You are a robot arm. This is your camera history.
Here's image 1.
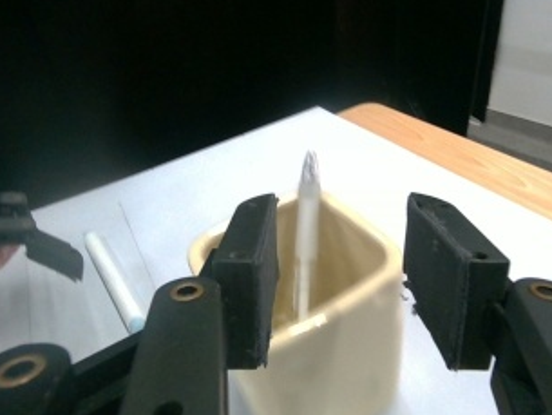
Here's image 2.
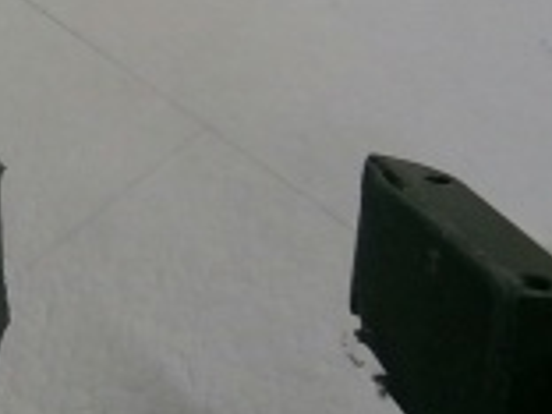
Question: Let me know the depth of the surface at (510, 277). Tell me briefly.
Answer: Close to 3.0 in.

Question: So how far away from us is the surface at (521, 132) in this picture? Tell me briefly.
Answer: The depth is 8.0 in.

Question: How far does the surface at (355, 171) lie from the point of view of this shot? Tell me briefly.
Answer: Somewhere near 7.4 in.

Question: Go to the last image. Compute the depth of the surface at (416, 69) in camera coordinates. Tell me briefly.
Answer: Around 8.3 in.

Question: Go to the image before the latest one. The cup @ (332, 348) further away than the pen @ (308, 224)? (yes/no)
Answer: No

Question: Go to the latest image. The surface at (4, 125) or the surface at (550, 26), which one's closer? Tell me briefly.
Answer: The closer one is the surface at (4, 125).

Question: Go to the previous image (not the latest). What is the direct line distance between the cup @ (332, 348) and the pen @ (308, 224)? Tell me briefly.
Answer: Roughly 2.6 in.

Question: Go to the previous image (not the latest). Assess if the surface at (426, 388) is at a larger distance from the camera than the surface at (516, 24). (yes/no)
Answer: No

